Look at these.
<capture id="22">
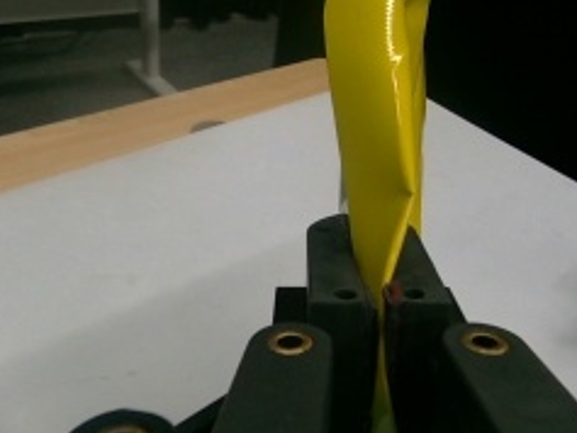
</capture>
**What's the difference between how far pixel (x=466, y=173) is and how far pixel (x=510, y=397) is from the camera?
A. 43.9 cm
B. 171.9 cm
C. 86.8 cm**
A

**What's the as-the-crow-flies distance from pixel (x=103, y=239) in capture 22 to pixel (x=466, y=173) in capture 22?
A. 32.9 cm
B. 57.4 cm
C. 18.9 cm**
A

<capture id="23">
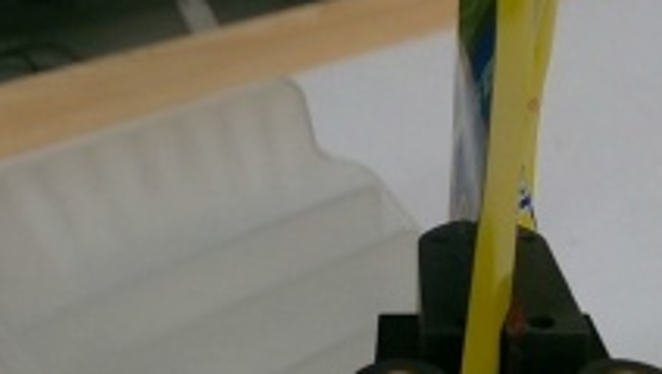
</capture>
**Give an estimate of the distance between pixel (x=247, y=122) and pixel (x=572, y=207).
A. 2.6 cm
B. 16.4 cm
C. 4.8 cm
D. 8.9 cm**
B

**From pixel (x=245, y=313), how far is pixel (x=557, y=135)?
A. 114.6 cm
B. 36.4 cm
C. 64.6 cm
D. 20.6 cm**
D

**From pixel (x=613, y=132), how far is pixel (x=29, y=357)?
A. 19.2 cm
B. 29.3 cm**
B

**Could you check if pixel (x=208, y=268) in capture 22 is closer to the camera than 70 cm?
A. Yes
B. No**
A

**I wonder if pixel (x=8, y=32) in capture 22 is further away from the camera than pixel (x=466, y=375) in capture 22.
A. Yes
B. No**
A

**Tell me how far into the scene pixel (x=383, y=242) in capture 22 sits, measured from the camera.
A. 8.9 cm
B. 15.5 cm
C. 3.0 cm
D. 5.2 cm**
A

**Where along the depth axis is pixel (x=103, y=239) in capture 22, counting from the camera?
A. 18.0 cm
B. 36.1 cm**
B

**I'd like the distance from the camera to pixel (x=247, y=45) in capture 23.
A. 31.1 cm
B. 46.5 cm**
B

